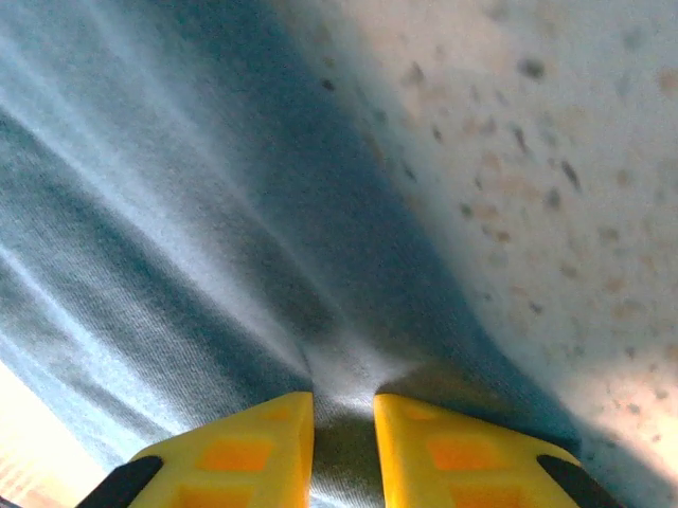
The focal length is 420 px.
Can you tell how far the point at [104, 130] is from the camera?
A. 38 millimetres B. 317 millimetres C. 77 millimetres D. 156 millimetres
C
Can you tell how far the point at [269, 52] is from the camera?
A. 81 millimetres B. 57 millimetres
B
Can you tell how far the point at [124, 306] is from the camera?
A. 99 millimetres B. 50 millimetres
A
Can you tell how far the point at [581, 133] is from the camera?
A. 48 millimetres B. 25 millimetres
A
